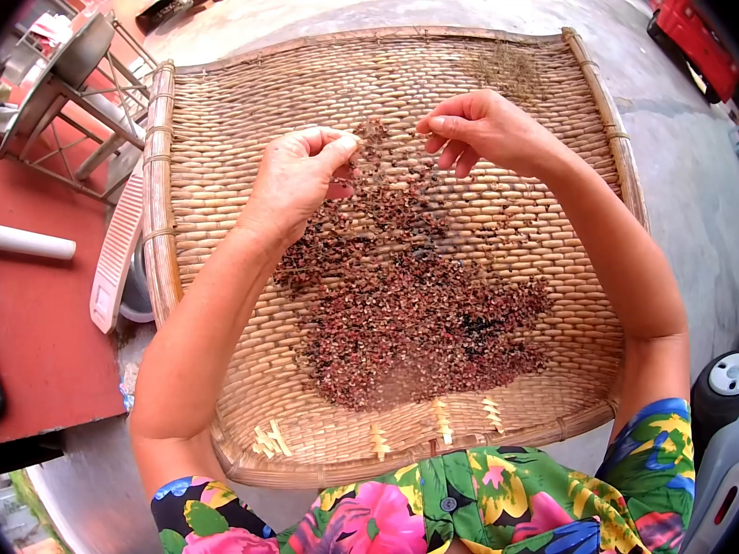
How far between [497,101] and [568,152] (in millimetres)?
67

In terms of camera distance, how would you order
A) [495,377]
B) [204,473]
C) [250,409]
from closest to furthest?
[204,473]
[250,409]
[495,377]

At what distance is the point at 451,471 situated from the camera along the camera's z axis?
8.39 inches

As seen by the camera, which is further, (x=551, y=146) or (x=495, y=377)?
(x=495, y=377)

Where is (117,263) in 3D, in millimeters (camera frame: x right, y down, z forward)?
(-849, -56, 679)

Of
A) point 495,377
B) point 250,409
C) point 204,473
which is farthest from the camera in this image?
point 495,377

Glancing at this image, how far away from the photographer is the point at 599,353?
269mm

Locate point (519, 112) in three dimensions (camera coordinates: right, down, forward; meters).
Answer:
(0.115, -0.127, 0.170)

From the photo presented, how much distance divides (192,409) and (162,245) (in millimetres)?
165

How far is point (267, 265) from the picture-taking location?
0.655 ft

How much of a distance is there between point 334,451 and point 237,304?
0.780 feet

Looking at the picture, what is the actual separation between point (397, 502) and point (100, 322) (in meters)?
1.09

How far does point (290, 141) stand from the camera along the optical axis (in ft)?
0.63

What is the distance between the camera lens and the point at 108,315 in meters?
0.66

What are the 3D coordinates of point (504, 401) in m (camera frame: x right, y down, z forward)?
(0.180, 0.163, 0.323)

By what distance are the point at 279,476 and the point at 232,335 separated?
173 mm

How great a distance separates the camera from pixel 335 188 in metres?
0.25

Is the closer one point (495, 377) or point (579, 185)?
point (579, 185)

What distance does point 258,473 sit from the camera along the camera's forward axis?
0.23 meters

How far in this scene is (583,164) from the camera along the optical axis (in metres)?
0.16

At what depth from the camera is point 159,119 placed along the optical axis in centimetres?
23.8

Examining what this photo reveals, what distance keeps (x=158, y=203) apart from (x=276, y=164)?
0.17 m
